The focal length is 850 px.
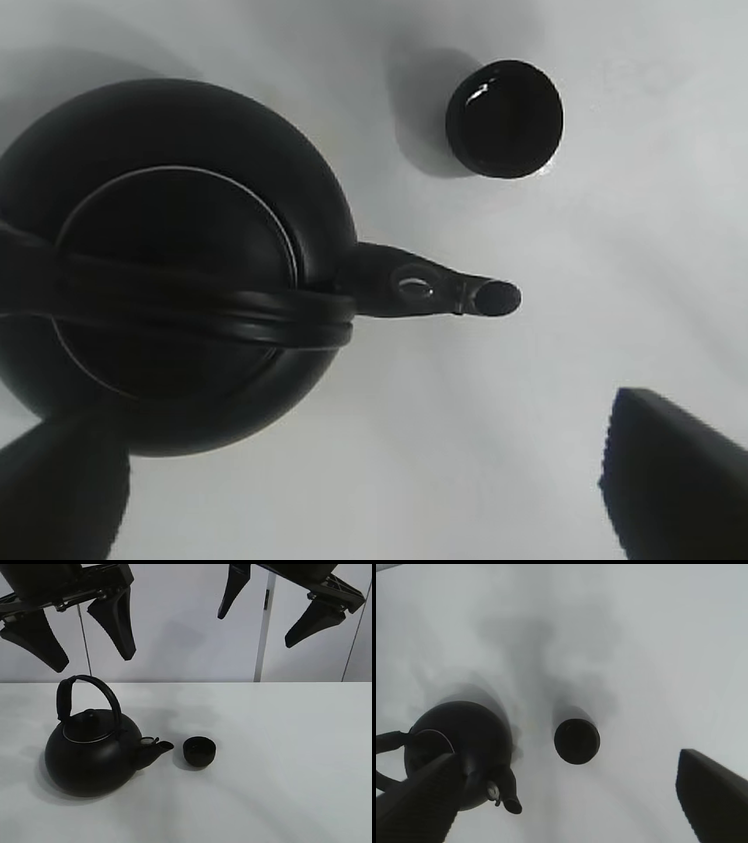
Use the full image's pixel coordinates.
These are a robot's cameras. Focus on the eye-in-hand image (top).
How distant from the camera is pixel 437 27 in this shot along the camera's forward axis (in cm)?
32.2

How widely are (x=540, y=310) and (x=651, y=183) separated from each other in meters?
0.069

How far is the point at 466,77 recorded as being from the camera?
0.327 meters

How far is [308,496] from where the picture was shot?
0.333m

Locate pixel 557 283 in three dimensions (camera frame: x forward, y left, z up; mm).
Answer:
(348, -75, -1)

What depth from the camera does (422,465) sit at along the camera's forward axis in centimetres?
34.4

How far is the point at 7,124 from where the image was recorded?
284mm

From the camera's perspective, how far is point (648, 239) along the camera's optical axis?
35.6cm

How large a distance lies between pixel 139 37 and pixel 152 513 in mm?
171

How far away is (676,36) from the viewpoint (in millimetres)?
344

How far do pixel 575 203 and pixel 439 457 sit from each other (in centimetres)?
11.7

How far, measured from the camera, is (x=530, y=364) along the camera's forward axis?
35.0cm

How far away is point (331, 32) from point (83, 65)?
0.087m

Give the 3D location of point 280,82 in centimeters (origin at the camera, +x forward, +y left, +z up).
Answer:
(30.8, 3.4, 7.1)
